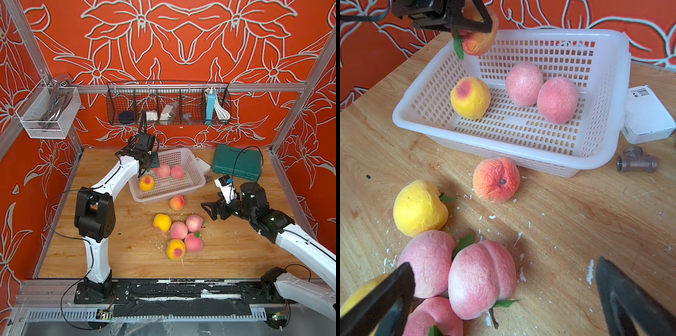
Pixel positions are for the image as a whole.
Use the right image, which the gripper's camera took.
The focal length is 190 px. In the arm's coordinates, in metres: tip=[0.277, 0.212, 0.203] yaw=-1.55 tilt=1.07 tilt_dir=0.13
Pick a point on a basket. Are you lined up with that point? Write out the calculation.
Basket: pixel (498, 144)
Where the gripper would land if lowered vertically: (532, 290)
Gap right in the image ~ -0.027 m
Gap up in the image ~ 0.147 m
Image right, in the arm's axes = (cos(yaw), sin(yaw)) = (cos(-1.55), sin(-1.55)) = (0.021, -1.000)
Image up, in the arm's axes = (-sin(yaw), cos(yaw)) = (1.000, 0.021)
Move = gap right * image right + gap up * image up = -0.027 * (0.021, -1.000) + 0.147 * (1.000, 0.021) = (0.146, 0.030) m
Goal = tip + move = (0.277, 0.212) + (0.146, 0.030) = (0.423, 0.242) m
Distance to move = sqrt(0.146**2 + 0.030**2) = 0.149 m
Lined up (within 0.02 m)? 0.149 >= 0.02, so no
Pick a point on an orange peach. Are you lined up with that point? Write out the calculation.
Orange peach: pixel (479, 43)
Where the gripper would land if lowered vertically: (532, 290)
Gap right in the image ~ -0.053 m
Gap up in the image ~ 0.302 m
Image right, in the arm's axes = (cos(yaw), sin(yaw)) = (cos(-1.55), sin(-1.55)) = (0.021, -1.000)
Image up, in the arm's axes = (-sin(yaw), cos(yaw)) = (1.000, 0.021)
Move = gap right * image right + gap up * image up = -0.053 * (0.021, -1.000) + 0.302 * (1.000, 0.021) = (0.301, 0.059) m
Goal = tip + move = (0.277, 0.212) + (0.301, 0.059) = (0.578, 0.271) m
Distance to move = sqrt(0.301**2 + 0.059**2) = 0.307 m
Lined up (within 0.02 m)? 0.307 >= 0.02, so no
